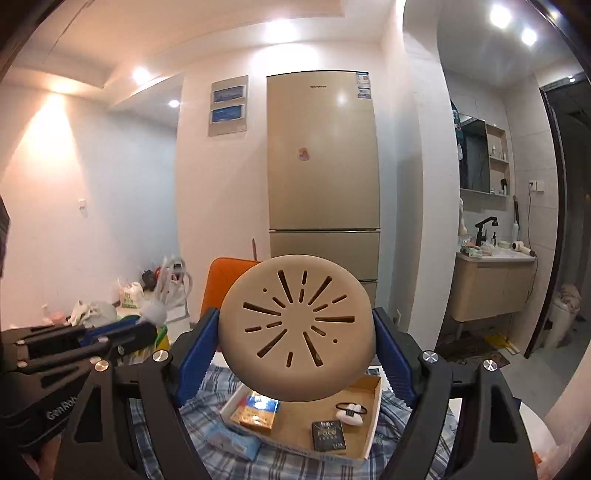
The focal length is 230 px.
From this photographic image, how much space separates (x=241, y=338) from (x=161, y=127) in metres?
3.710

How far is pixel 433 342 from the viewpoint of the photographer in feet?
3.724

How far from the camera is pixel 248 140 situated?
4.805ft

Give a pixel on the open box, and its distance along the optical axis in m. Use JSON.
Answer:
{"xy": [299, 417], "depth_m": 0.315}

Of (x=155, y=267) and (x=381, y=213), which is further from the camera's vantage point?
(x=155, y=267)

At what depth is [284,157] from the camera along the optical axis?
3.207 feet

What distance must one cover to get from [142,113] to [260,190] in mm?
2320

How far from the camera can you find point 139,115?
2.107 meters

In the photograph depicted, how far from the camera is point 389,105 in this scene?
128.6 cm

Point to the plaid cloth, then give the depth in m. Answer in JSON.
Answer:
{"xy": [207, 391], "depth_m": 0.360}

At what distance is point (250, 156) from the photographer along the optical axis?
148.9cm

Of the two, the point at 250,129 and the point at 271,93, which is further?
the point at 250,129

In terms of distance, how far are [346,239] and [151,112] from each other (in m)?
2.965

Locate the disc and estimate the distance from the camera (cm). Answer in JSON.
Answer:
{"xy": [295, 328], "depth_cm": 10.0}

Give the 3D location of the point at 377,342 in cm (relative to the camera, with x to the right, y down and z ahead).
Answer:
(4.0, 4.5, 9.8)

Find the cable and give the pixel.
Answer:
[153,312]

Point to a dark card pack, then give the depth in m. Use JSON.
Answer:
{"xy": [328, 435], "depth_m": 0.257}

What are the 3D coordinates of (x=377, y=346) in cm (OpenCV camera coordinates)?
(4.0, 4.7, 9.8)

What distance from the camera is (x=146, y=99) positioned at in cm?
175.4

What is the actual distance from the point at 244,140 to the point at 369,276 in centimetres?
123.9

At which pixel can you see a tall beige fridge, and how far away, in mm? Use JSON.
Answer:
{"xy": [323, 166], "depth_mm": 962}

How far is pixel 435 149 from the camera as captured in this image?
0.928 meters

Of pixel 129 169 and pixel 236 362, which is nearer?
pixel 236 362
